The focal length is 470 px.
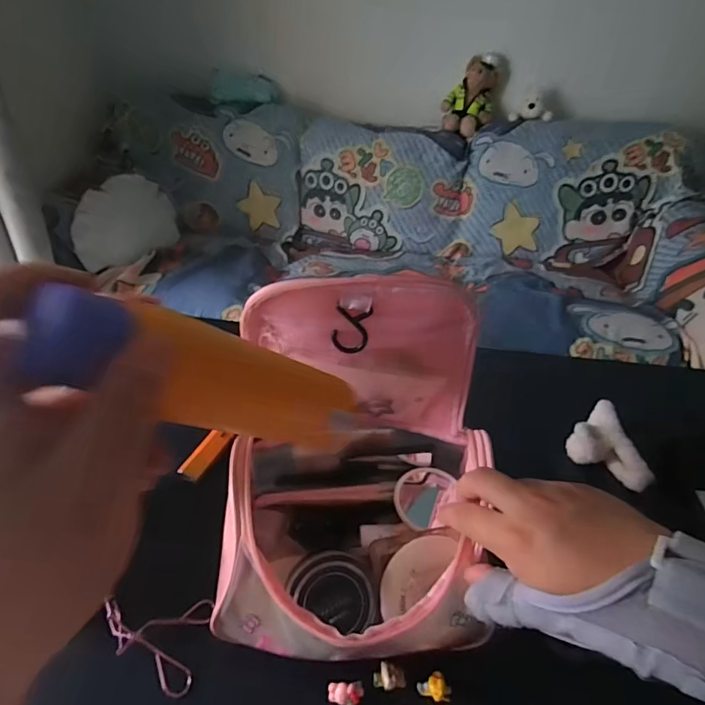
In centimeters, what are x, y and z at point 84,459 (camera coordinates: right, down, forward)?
(-8.3, 3.3, 14.6)

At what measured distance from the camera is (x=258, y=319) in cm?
36.9

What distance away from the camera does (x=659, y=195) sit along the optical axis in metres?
1.46

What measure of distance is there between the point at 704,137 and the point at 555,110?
1.646 feet

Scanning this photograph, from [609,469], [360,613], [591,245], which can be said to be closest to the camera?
[360,613]

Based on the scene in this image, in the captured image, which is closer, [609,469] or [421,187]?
[609,469]

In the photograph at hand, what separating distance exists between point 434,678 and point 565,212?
1.53m

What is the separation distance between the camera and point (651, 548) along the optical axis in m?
0.24

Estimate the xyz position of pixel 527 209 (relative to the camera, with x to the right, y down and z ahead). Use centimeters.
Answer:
(57.6, -47.2, 155.0)

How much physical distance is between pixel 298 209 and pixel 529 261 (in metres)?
0.83

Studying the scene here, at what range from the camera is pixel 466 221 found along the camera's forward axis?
1.64m

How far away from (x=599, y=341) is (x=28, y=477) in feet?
4.35

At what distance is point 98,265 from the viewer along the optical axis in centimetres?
141.3

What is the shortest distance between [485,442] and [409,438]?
0.09m

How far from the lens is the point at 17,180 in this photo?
1155mm

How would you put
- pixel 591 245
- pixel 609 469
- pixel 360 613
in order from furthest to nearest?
pixel 591 245
pixel 609 469
pixel 360 613

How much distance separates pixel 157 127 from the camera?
162.8 centimetres

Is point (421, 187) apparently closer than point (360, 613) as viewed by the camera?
No

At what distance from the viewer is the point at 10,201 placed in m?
1.14

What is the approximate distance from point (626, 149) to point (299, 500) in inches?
61.20

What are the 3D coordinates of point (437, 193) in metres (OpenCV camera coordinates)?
(0.288, -0.538, 1.586)

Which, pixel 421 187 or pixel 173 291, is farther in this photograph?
pixel 421 187

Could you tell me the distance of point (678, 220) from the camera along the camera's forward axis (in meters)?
1.38
